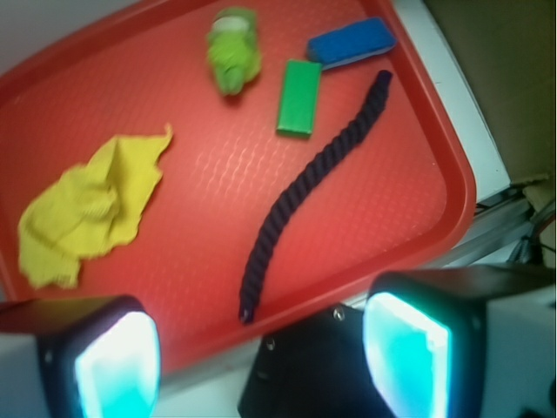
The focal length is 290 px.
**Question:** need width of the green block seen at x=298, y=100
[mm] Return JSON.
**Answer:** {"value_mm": 28}

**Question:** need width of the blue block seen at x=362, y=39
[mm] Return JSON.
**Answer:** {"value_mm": 29}

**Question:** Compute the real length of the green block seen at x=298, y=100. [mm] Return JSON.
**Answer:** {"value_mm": 63}

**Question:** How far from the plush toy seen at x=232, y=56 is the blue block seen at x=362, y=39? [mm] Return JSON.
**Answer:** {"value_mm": 109}

